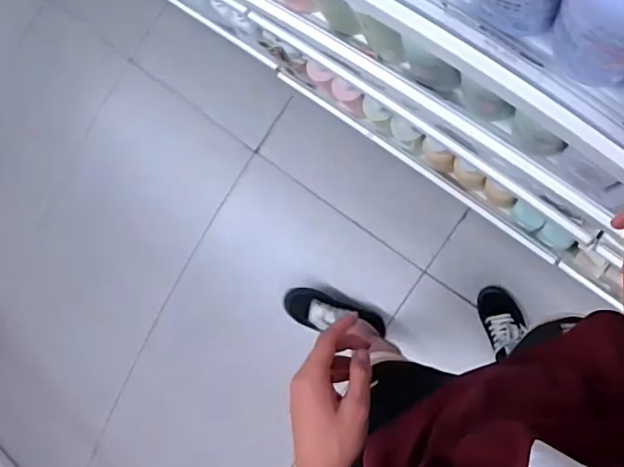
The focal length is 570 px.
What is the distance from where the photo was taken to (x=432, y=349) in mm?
1418

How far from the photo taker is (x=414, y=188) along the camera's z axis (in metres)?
1.48

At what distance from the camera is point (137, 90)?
1.68 metres

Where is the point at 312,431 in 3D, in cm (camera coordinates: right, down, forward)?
(-0.5, 16.2, 44.9)

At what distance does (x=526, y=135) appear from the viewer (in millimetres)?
674

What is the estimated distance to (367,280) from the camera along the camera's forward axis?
148.7 centimetres

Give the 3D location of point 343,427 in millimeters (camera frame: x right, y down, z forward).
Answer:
(21, 159, 450)

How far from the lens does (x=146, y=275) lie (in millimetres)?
1631

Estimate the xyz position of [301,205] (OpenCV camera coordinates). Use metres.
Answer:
(-0.031, -0.075, 1.560)

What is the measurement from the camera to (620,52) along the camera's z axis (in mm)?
330

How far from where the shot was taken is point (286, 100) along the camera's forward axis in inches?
62.99

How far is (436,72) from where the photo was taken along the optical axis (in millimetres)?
684
